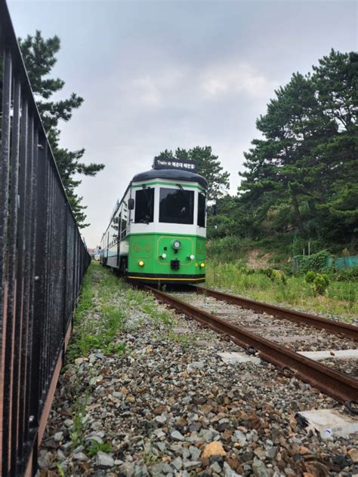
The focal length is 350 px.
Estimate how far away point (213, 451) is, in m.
1.875
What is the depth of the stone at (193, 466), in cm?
177.7
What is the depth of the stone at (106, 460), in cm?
179.7
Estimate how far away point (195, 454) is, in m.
1.880
